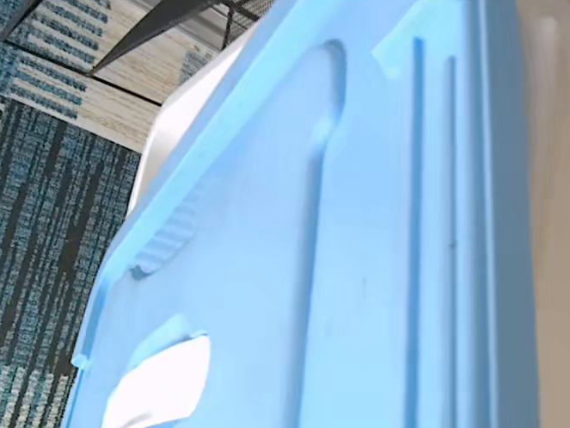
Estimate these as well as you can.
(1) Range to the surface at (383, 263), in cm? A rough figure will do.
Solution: 11 centimetres
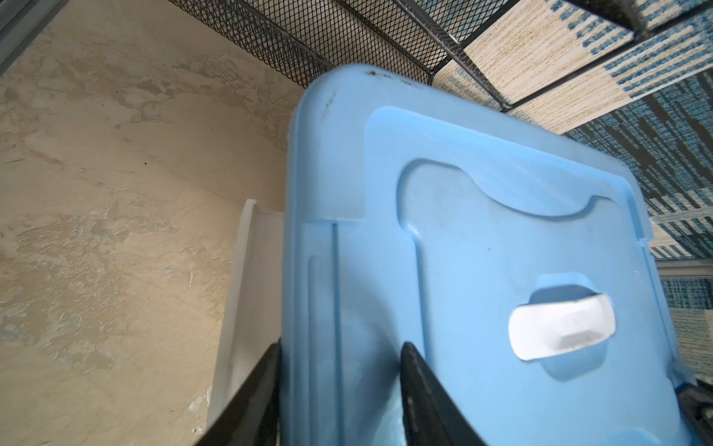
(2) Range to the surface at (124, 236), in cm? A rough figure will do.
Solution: 21 centimetres
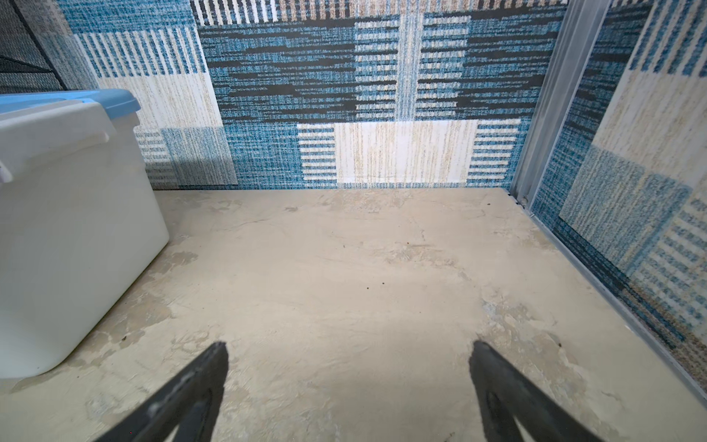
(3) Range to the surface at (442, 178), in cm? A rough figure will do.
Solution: 49 centimetres
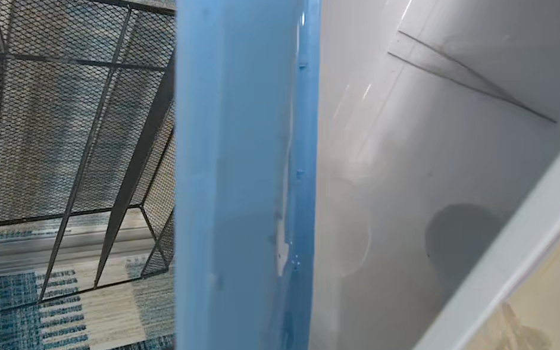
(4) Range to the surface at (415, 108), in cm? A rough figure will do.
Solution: 38 centimetres
